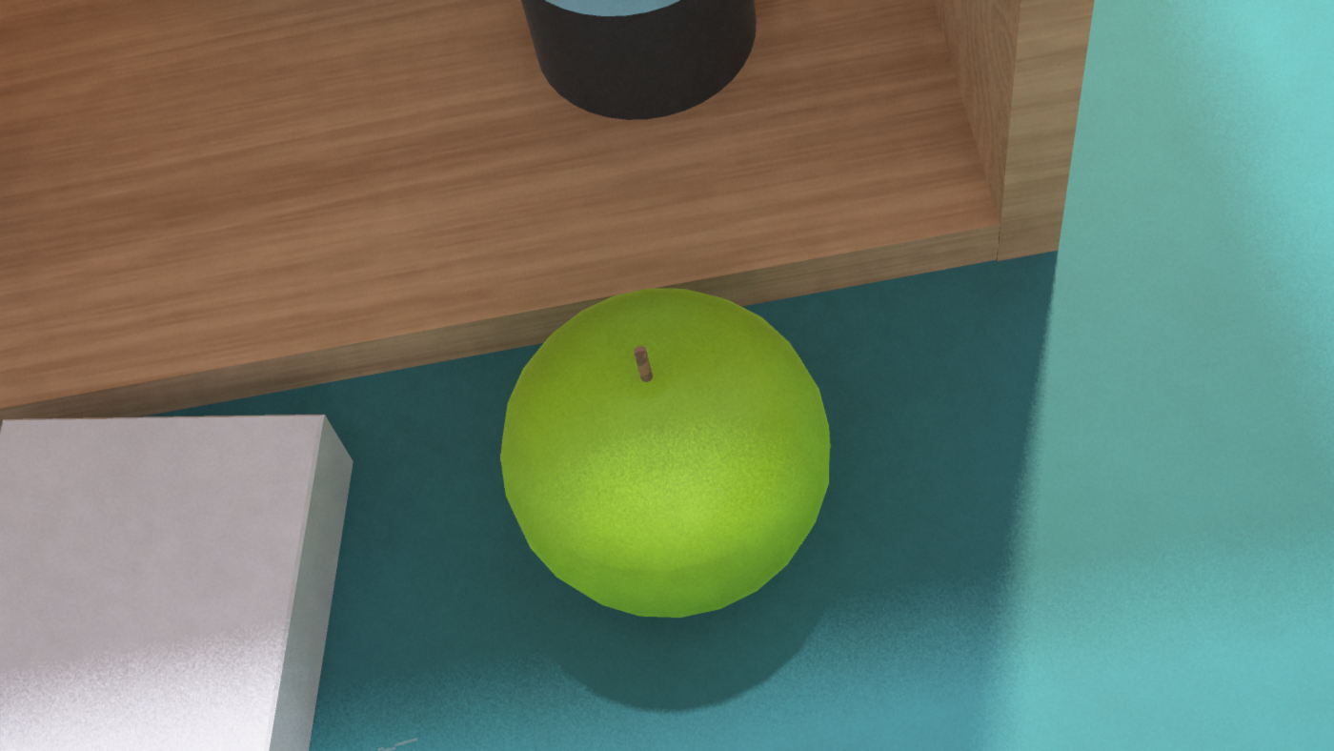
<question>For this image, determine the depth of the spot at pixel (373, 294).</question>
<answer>About 16.7 in</answer>
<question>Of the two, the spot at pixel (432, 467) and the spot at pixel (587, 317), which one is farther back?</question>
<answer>The spot at pixel (432, 467)</answer>
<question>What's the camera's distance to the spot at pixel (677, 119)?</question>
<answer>About 17.4 in</answer>
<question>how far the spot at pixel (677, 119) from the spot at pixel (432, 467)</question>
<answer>About 4.3 in</answer>
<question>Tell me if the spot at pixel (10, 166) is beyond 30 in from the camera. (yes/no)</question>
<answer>No</answer>
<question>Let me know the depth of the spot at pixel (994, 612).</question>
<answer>About 15.0 in</answer>
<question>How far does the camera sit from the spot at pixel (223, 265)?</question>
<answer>About 17.1 in</answer>
